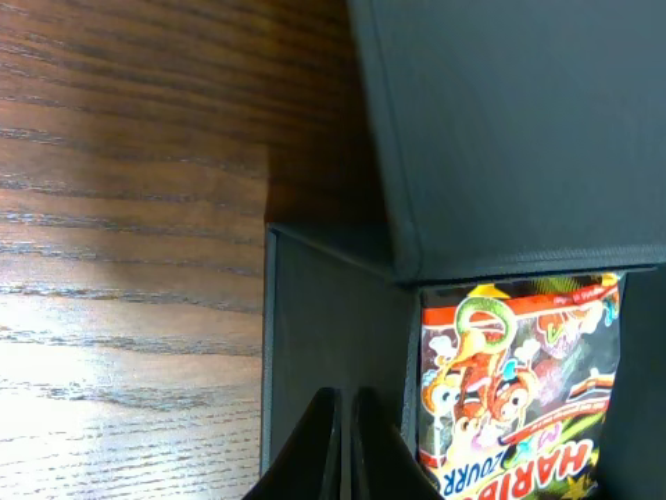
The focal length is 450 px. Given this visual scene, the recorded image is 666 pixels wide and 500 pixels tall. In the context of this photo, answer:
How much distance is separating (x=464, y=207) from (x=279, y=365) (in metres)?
0.09

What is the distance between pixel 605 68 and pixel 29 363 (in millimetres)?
179

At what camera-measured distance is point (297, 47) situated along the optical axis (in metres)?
0.15

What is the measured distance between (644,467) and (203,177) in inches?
9.78

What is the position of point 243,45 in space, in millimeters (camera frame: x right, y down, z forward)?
(-28, -63, 139)

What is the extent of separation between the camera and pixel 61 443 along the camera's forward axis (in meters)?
0.14

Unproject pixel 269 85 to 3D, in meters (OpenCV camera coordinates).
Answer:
(-0.020, -0.053, 0.145)

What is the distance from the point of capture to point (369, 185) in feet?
0.55

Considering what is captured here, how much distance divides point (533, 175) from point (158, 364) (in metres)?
0.12

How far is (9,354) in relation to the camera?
0.13 meters

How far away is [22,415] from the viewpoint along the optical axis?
0.438ft

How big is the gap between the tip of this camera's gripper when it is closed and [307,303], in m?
0.04

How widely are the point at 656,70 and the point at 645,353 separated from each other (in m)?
0.14

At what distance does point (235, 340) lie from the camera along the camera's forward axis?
156mm

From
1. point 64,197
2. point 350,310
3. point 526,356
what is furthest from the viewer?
point 526,356

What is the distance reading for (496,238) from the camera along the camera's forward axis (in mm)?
84

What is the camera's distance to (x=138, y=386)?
0.15 meters

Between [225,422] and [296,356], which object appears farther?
[225,422]

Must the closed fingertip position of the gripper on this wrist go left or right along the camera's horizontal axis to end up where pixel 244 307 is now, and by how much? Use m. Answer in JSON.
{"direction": "left", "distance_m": 0.031}

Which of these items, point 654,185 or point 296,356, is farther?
point 296,356

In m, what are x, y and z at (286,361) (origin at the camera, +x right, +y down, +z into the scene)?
(-0.015, 0.036, 0.147)

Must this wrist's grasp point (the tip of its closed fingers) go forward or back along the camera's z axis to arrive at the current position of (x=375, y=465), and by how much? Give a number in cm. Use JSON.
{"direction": "back", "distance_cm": 3.3}

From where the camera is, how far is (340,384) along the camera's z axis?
0.11 meters

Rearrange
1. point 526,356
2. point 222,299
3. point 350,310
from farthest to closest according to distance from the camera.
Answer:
point 526,356 > point 222,299 > point 350,310

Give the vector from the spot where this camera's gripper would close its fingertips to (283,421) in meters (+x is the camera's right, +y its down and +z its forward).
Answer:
(-0.018, 0.024, 0.058)

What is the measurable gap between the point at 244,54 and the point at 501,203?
0.312 ft

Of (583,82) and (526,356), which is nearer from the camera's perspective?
(583,82)
